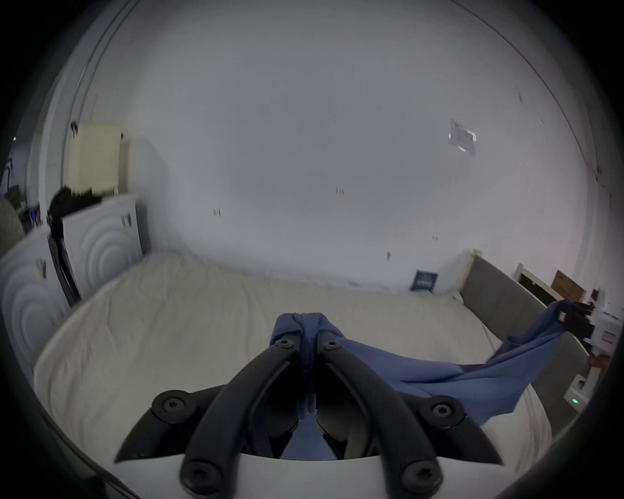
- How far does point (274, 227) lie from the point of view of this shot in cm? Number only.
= 95.0
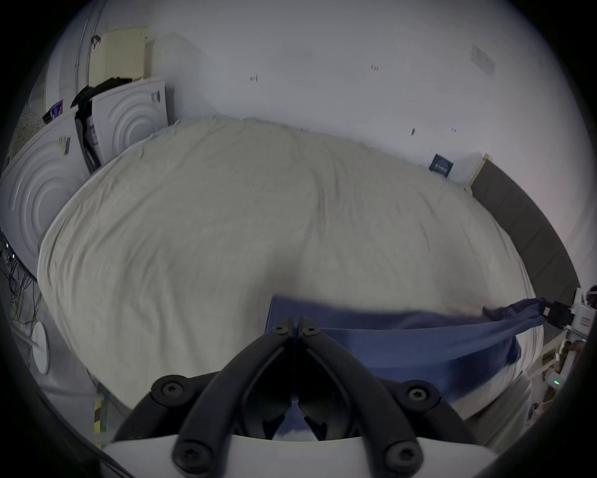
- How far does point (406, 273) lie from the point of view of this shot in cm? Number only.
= 28.5
